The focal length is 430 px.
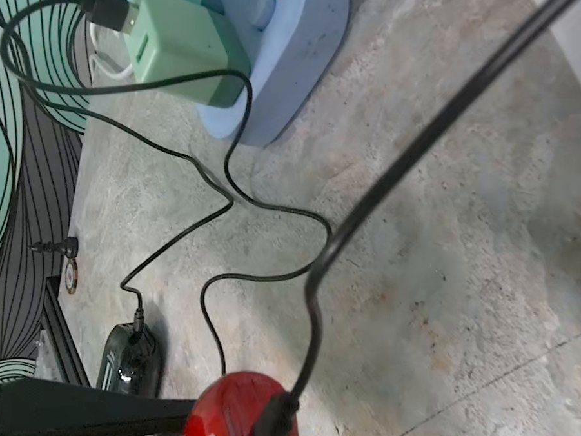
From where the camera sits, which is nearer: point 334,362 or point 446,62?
point 446,62

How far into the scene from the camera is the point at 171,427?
0.511 ft

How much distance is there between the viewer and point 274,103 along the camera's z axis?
0.210 m

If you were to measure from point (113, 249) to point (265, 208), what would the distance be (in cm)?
24.7

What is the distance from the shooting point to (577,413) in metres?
0.121

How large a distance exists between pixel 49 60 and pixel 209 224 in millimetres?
362

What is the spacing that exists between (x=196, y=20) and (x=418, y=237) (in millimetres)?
133

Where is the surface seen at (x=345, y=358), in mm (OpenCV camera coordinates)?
(24, 56, 184)

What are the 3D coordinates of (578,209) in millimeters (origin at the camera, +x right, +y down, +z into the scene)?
(83, -2, 124)

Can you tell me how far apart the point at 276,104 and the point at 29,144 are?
43.4 centimetres

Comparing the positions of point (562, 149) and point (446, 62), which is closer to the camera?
point (562, 149)

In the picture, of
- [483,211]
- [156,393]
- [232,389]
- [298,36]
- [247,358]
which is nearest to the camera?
[232,389]

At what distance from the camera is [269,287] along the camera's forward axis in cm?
22.5

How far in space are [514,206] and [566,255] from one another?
0.020m

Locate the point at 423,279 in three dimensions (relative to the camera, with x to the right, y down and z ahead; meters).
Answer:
(0.050, 0.021, 0.159)

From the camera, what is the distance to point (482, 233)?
144mm

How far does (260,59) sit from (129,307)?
25.7cm

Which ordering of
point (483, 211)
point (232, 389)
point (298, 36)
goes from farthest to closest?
point (298, 36) > point (483, 211) > point (232, 389)

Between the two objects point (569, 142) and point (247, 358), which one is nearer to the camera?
point (569, 142)

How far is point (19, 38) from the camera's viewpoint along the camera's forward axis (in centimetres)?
47.5

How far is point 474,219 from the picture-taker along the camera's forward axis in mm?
146

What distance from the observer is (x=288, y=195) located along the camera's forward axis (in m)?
0.218

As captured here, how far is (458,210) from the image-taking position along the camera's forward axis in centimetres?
15.0
